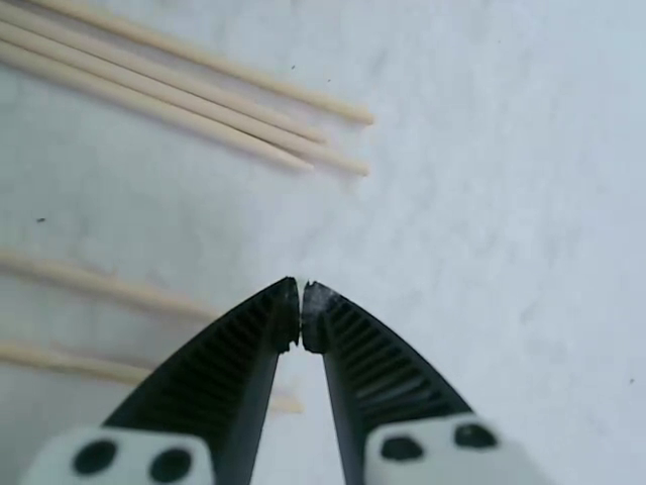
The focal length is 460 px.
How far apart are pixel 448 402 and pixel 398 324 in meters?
0.09

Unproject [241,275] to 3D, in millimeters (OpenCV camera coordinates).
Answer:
(-28, 14, 166)

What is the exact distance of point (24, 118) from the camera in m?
0.15

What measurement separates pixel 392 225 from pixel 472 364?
0.218 feet

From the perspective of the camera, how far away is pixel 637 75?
0.768 feet

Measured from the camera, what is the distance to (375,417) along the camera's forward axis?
8.6cm

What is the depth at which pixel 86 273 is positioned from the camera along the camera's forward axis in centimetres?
15.2

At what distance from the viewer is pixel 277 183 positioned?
0.17 metres

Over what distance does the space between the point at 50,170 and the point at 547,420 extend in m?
0.22

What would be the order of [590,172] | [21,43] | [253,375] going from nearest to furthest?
1. [253,375]
2. [21,43]
3. [590,172]

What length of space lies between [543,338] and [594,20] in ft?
0.53

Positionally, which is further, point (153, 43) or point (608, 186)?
point (608, 186)

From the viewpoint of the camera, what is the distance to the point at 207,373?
0.322ft

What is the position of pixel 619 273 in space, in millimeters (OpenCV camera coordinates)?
(142, 17, 216)

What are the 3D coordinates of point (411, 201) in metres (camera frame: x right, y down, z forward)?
(0.039, -0.014, 0.189)

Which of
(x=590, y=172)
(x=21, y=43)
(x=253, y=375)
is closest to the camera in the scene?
(x=253, y=375)

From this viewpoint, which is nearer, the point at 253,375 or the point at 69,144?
the point at 253,375

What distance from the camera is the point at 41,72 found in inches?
6.05

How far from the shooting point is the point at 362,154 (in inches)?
7.29

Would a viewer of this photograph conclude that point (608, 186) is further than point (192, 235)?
Yes

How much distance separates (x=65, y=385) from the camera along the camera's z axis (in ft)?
0.48

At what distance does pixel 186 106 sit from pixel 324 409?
122 mm

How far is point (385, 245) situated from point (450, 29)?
102 millimetres
